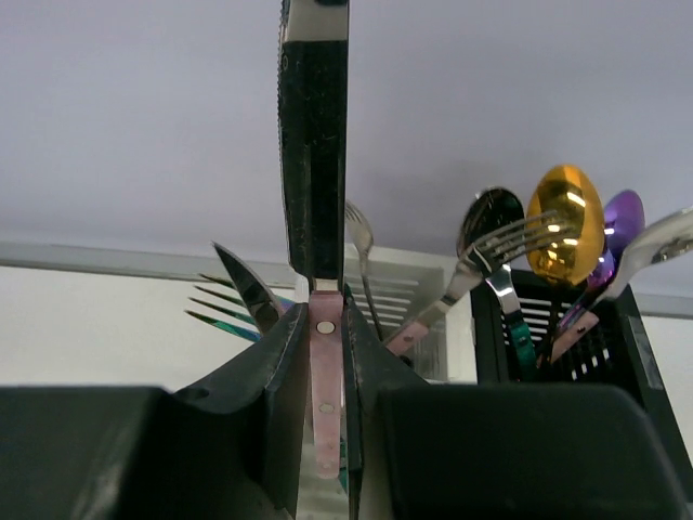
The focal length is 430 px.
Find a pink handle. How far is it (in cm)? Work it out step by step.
Location: (571, 336)
Edge pixels: (552, 353), (594, 315)
Size in pixels = sqrt((594 - 552)^2 + (353 - 315)^2) = 57 px
Actual size ≈ 3.6 cm
Depth = focal length * actual size / size in pixels = 430 * 3.6 / 57 = 27.2 cm
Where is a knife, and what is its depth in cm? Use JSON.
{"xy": [314, 26], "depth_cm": 8.6}
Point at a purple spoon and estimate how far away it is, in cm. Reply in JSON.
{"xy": [624, 211], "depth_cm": 25.1}
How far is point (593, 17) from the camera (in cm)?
22.5
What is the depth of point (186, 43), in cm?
24.6
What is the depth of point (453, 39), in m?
0.238
